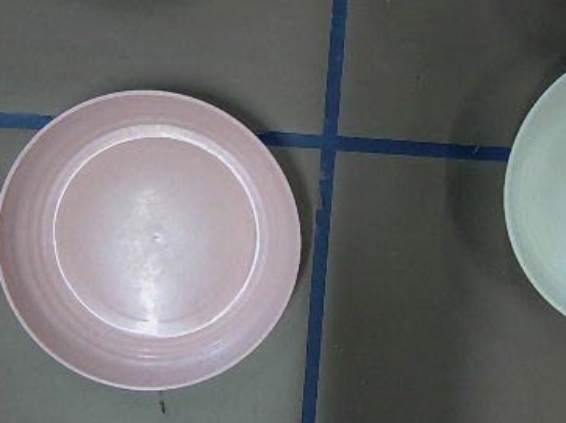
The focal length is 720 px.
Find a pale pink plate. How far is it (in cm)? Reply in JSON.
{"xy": [149, 223], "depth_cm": 50.5}
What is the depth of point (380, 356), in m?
0.52
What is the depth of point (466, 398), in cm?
52.1
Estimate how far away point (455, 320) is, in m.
0.52
